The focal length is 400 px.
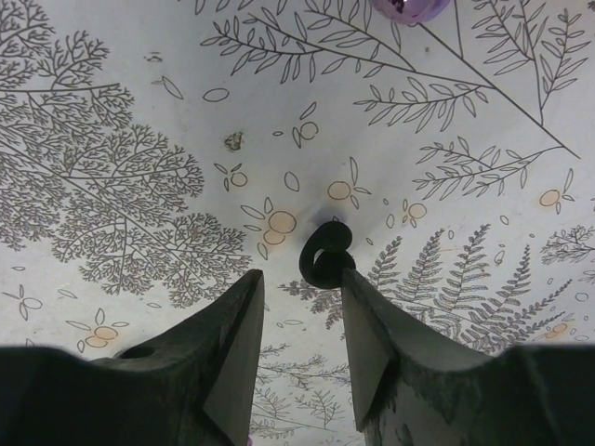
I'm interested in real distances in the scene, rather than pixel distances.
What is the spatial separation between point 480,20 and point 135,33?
95 millimetres

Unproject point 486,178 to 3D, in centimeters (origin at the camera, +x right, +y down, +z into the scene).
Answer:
(7.1, -1.7, 14.9)

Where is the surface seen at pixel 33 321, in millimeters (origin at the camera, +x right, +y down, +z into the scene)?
(-109, 41, 166)

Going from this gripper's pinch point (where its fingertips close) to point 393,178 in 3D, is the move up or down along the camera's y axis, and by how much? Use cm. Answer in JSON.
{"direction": "up", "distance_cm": 3.6}

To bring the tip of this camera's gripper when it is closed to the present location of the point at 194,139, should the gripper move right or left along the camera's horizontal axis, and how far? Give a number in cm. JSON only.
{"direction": "left", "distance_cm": 3.3}

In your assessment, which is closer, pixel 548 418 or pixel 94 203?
pixel 548 418

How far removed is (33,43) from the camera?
0.338 ft

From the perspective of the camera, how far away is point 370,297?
109mm

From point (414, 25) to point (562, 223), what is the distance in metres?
0.115

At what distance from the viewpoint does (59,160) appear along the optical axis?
12.4 centimetres

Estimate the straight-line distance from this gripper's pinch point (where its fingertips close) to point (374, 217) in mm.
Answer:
36

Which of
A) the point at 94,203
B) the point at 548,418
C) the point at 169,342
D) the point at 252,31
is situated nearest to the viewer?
the point at 548,418

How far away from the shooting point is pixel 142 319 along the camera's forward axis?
17.4 cm

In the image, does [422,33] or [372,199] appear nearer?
[422,33]

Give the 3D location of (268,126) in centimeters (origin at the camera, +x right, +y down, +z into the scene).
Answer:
(-0.9, -3.0, 12.5)

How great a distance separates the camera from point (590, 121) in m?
0.139

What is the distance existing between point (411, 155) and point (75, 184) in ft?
0.365

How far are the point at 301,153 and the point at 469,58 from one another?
5.9 centimetres

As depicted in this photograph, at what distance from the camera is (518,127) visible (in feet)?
0.449

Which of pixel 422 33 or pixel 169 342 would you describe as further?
pixel 422 33

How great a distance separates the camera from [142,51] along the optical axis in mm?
108

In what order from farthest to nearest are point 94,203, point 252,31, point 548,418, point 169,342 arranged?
point 94,203, point 252,31, point 169,342, point 548,418

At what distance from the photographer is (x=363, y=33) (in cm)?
11.2

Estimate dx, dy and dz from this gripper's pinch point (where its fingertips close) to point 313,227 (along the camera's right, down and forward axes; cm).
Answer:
(0.5, -1.8, 0.4)

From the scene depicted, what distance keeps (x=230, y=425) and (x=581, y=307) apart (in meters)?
0.214

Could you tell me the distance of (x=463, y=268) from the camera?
0.591 feet

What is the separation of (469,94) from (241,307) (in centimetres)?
9.6
